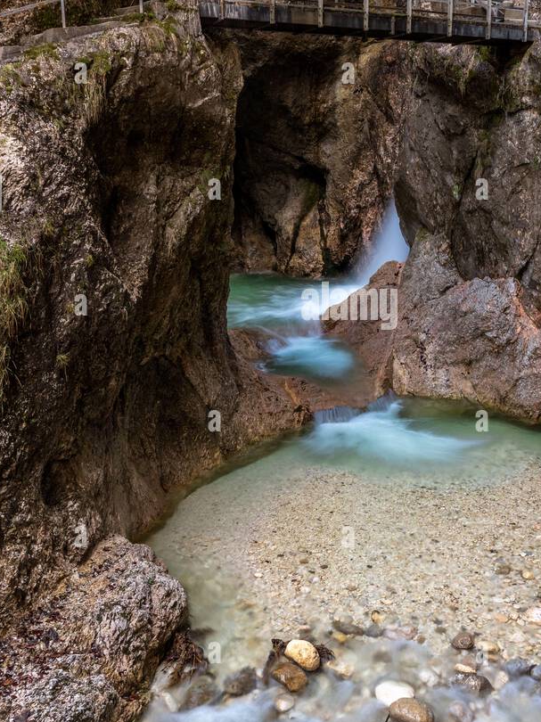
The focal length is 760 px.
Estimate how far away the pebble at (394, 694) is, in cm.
729.7
